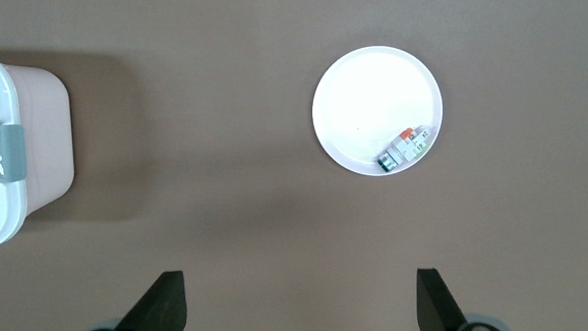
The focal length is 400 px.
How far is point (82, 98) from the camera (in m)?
0.583
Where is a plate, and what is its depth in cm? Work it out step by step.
Position in the image: (365, 98)
Edges: (311, 111), (443, 111)
Span in pixels = 443 - 311 = 132 px
Actual span: about 18.8 cm
Distance from the camera = focal length * actual span / span in pixels = 400 * 18.8 / 132 = 57.0 cm
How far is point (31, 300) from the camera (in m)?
0.625
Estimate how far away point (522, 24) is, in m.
0.556
